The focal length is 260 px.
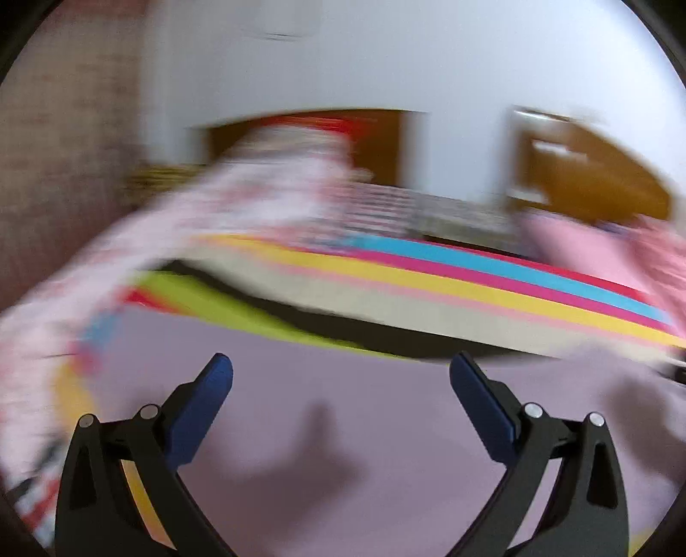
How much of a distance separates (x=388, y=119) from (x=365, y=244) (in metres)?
1.149

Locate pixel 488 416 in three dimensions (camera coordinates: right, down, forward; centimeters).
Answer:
(5.0, 4.6, 7.2)

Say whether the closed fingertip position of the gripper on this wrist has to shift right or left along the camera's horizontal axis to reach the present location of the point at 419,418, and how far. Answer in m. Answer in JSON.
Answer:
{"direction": "right", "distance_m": 0.064}

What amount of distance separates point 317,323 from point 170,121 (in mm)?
2175

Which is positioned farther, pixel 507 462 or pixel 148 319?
pixel 148 319

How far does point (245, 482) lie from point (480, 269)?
0.424 metres

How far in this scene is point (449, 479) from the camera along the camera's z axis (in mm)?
143

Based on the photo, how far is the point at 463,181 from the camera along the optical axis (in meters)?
1.327

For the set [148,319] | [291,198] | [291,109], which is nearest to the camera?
[148,319]

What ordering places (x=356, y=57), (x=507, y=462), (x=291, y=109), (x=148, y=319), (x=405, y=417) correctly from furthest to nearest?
(x=291, y=109) → (x=356, y=57) → (x=148, y=319) → (x=405, y=417) → (x=507, y=462)

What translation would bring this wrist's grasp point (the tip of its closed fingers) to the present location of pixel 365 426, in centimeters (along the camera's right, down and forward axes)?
(1.8, 7.8, 5.6)

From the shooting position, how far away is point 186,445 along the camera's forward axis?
0.061 metres

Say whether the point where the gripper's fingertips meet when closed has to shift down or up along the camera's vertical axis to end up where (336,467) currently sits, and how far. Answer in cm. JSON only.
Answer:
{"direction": "down", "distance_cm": 10.0}

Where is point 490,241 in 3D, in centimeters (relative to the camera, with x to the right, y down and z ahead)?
(68.4, -19.1, 107.5)

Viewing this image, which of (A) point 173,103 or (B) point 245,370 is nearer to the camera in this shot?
(B) point 245,370

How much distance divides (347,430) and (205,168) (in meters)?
1.964

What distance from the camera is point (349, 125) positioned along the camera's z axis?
4.181 feet

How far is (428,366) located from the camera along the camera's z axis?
0.778 ft

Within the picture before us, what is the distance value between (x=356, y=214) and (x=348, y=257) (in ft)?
2.302

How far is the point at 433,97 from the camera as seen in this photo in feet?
3.641

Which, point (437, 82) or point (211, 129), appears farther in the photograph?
point (211, 129)

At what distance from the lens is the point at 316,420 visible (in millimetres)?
190

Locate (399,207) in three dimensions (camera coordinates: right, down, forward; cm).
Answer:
(26.4, -34.2, 115.6)

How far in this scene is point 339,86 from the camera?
1.189 m

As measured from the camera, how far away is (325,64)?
112.3 centimetres

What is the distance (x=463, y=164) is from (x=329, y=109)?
32.05 inches

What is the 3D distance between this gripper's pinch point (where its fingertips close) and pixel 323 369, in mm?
113
